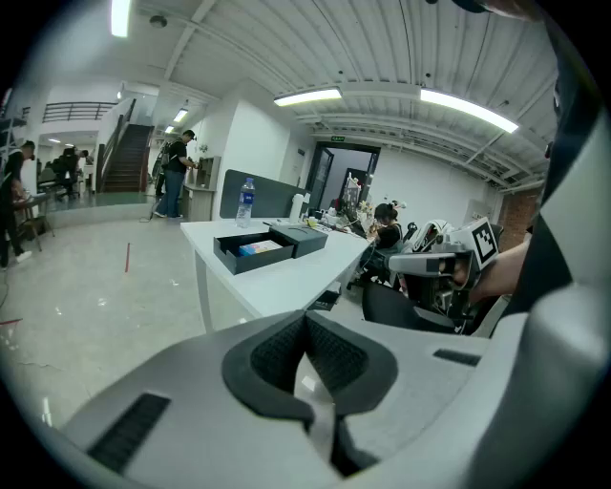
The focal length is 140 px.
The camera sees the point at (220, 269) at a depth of 32.0 centimeters.
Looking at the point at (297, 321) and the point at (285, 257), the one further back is the point at (285, 257).
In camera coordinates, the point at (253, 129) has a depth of 220.5 centimeters.
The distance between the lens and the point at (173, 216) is 221.2 centimeters.
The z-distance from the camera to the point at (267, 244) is 47.4 centimeters.
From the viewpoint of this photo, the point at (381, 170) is 308.0 centimeters away.
